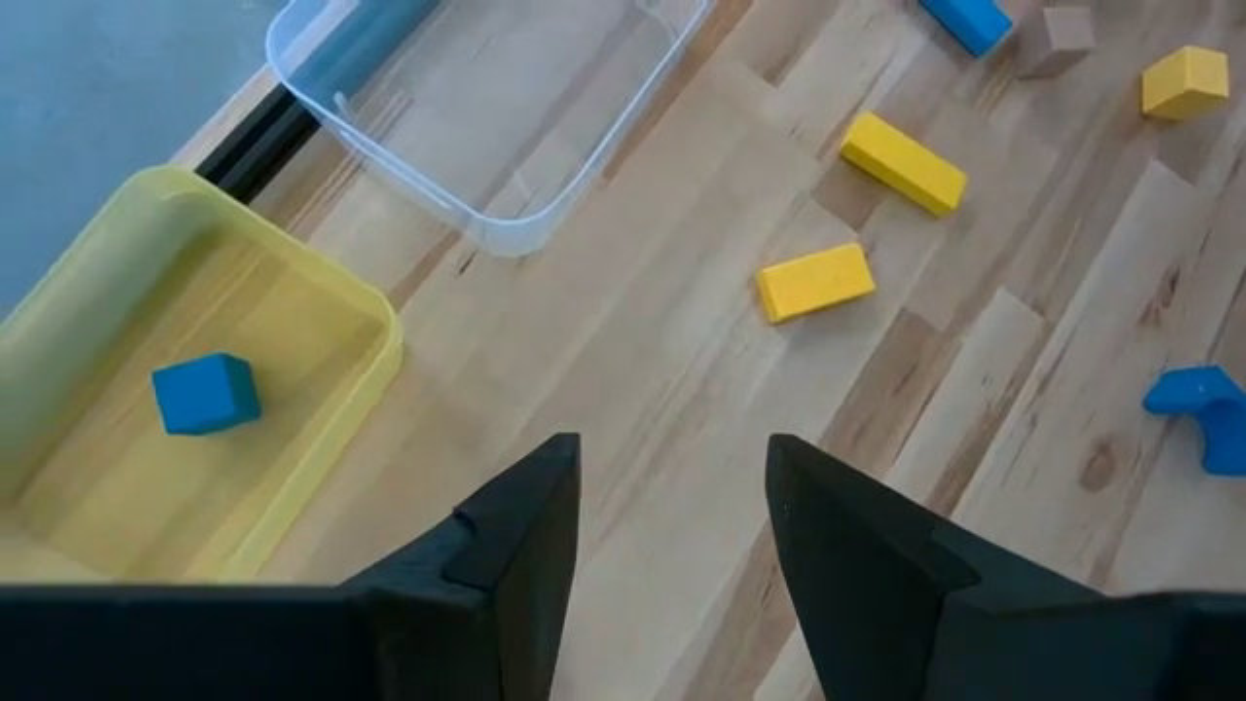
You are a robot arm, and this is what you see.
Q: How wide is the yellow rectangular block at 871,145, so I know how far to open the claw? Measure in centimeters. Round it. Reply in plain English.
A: The width across the yellow rectangular block at 871,145 works out to 3cm.
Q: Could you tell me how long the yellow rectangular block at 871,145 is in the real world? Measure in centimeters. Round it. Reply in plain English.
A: The span of the yellow rectangular block at 871,145 along its longest direction is 8cm.
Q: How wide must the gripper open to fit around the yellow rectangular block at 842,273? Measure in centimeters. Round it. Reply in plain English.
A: To grasp the yellow rectangular block at 842,273, the gripper must open about 3cm.
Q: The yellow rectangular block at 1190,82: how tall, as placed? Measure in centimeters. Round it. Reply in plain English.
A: In this pose, the height of the yellow rectangular block at 1190,82 is 3cm.
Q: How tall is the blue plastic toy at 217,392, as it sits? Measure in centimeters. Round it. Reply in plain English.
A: The blue plastic toy at 217,392 rises 3cm from the table.
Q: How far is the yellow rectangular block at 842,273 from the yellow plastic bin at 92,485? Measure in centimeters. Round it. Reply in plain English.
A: As the crow flies, the yellow rectangular block at 842,273 to the yellow plastic bin at 92,485 is 39cm.
